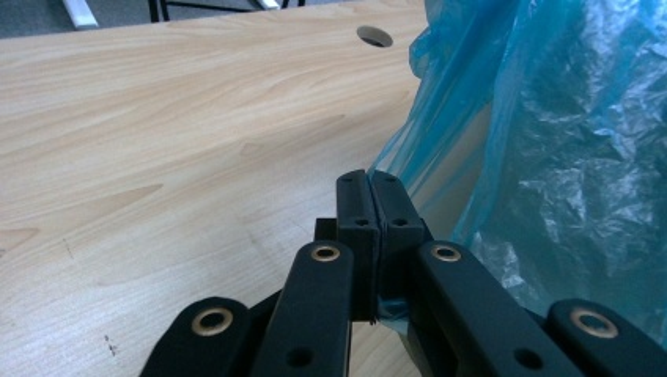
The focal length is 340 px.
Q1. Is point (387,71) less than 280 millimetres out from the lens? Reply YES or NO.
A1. NO.

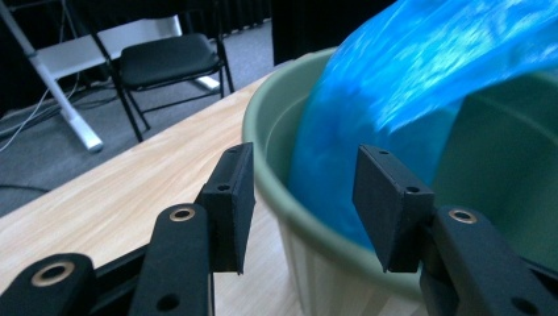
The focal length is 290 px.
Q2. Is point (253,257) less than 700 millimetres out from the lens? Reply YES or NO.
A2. YES.

